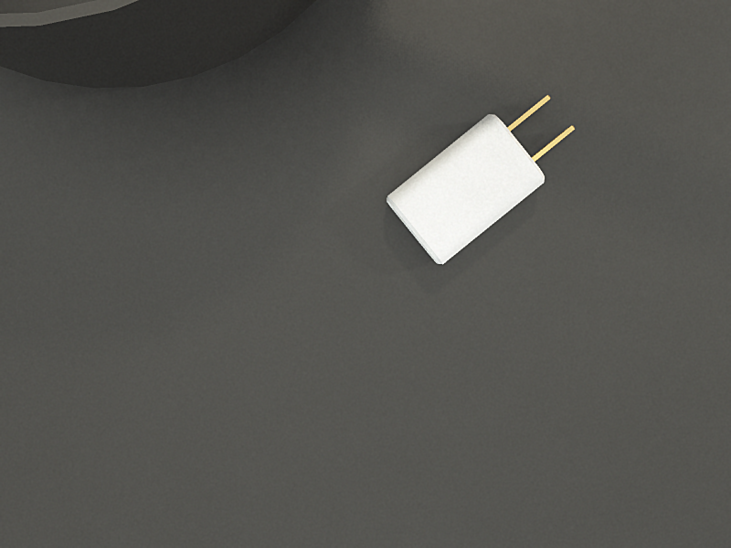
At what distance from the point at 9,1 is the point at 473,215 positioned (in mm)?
170

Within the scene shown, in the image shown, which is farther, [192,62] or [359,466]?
[359,466]

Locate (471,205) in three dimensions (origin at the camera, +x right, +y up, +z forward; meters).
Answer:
(0.034, 0.022, 0.338)

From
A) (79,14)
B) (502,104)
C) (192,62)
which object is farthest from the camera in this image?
(502,104)

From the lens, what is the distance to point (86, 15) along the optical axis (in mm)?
240

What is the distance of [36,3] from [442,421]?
0.20 m

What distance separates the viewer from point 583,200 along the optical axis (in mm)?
356

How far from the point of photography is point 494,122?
0.34 metres

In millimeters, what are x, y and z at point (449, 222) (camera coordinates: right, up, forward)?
(27, 17, 338)

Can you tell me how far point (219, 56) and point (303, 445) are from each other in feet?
0.43

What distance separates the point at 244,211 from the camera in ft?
1.17

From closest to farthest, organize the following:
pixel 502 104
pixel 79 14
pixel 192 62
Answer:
1. pixel 79 14
2. pixel 192 62
3. pixel 502 104

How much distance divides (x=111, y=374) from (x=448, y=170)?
133mm

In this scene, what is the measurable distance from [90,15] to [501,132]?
144 millimetres

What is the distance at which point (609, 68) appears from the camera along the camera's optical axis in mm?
355

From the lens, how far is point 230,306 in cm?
35.7

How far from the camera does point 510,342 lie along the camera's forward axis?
35.8cm

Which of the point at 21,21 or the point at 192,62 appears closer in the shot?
the point at 21,21

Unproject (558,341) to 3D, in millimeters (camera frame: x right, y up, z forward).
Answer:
(66, -23, 358)

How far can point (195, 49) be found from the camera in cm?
31.5

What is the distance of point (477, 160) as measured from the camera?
33.7cm
